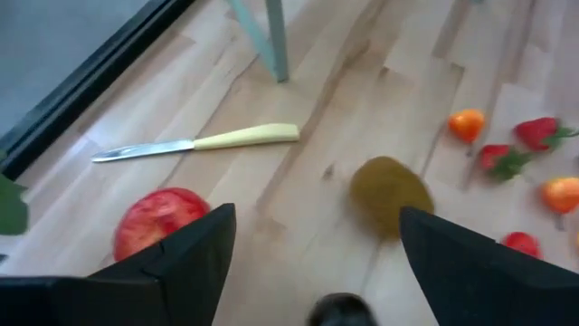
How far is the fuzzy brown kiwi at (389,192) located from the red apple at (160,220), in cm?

17.3 centimeters

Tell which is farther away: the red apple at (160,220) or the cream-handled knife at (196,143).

the cream-handled knife

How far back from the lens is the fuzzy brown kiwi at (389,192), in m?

0.233 meters

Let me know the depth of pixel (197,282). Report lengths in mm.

74 millimeters

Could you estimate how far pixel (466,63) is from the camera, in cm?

34.6 centimeters

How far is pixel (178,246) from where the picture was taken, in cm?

7.1 centimeters

